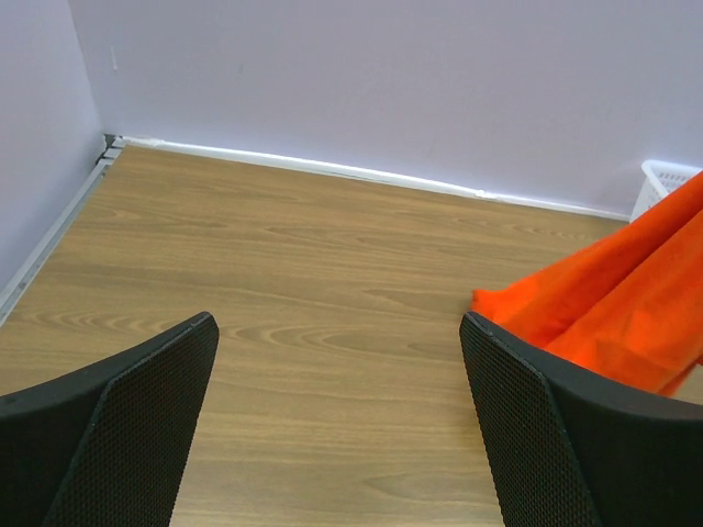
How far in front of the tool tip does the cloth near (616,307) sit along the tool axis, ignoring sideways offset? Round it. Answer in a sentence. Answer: Ignoring sideways offset, the cloth near (616,307) is ahead of the fingertips along the approach axis by 0.12 meters.
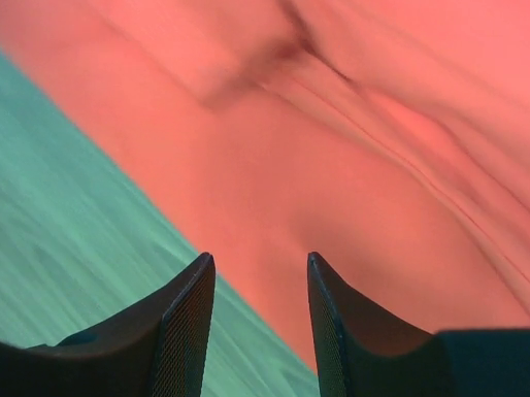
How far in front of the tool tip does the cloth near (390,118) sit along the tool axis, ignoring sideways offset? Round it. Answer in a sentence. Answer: Ignoring sideways offset, the cloth near (390,118) is ahead of the fingertips along the approach axis by 0.06 meters.
